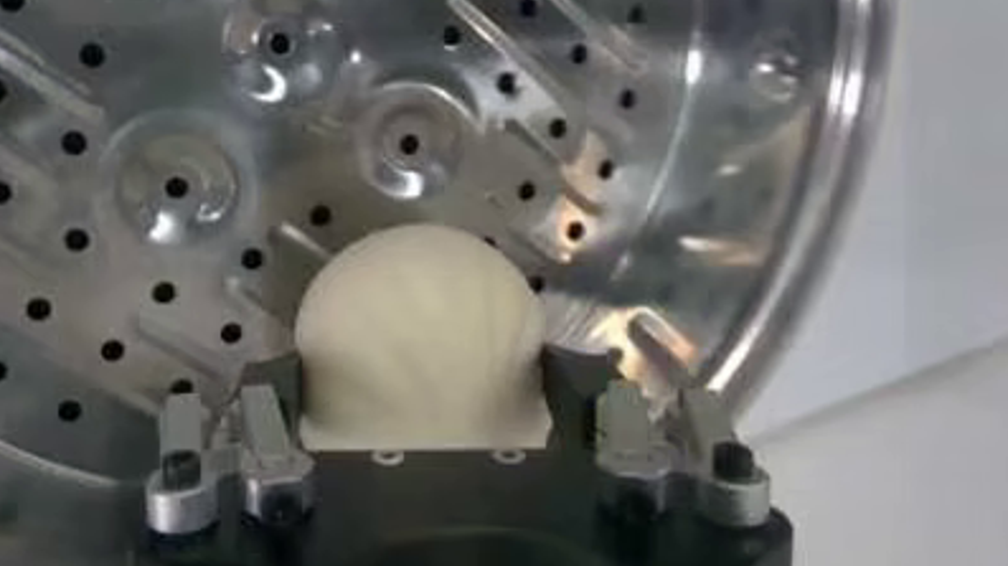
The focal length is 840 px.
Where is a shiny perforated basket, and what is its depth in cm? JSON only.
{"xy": [79, 79], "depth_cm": 23.1}
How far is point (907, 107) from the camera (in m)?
0.518
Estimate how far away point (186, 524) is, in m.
0.144
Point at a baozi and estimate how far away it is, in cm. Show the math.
Location: (417, 328)
Opposite edges: (295, 337), (542, 337)
Size in pixels = 542 - 295 = 247 px
Actual size ~ 6.9 cm
Distance = focal length * actual size / size in pixels = 840 * 6.9 / 247 = 23.5 cm
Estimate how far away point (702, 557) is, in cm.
14.2
